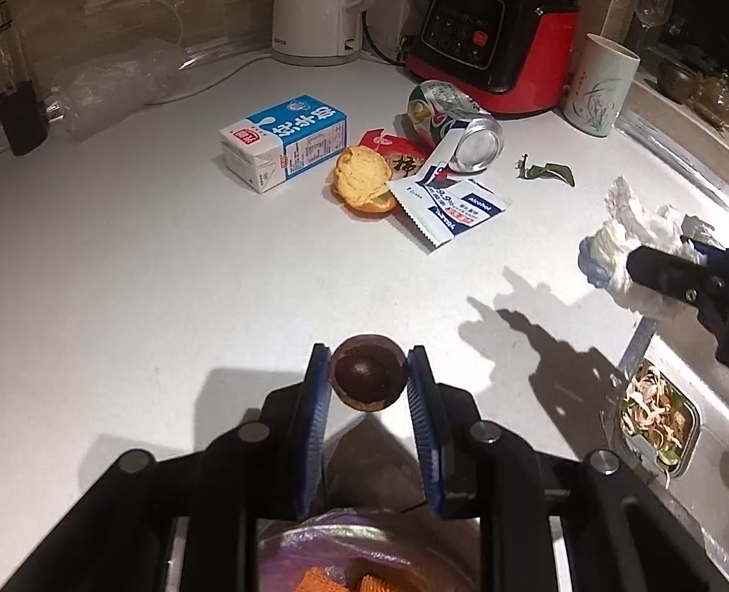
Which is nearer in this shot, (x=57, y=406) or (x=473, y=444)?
(x=473, y=444)

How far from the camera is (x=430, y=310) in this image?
27.0cm

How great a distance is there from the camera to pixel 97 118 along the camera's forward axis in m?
0.370

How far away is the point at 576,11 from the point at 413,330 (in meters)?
0.497

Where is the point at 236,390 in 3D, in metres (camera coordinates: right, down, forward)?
(-0.076, 0.058, 0.223)

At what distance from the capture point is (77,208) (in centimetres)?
30.4

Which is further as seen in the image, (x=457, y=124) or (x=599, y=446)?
(x=457, y=124)

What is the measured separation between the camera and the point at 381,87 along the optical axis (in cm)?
48.4

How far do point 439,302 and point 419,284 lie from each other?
0.064ft

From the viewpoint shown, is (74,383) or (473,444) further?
(74,383)

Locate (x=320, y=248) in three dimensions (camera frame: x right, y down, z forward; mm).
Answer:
(-34, -36, 296)

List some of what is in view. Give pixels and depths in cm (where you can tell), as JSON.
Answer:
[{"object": "dark bottle", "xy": [13, 97]}, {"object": "milk carton", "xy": [284, 141], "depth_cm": 31.1}, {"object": "plastic bag", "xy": [112, 81], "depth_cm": 35.0}, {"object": "leaf", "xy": [549, 170], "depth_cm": 38.8}, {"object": "wipes packet", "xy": [453, 208], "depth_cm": 33.1}, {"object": "red blender", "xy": [501, 36], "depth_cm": 37.5}]

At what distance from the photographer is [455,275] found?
29.0 cm

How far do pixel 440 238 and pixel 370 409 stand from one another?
19.8 cm

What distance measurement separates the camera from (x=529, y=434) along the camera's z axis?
0.718 ft

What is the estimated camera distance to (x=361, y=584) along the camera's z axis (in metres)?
0.410

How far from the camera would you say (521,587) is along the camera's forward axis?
0.137ft

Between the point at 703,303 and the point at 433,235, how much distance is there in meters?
0.205
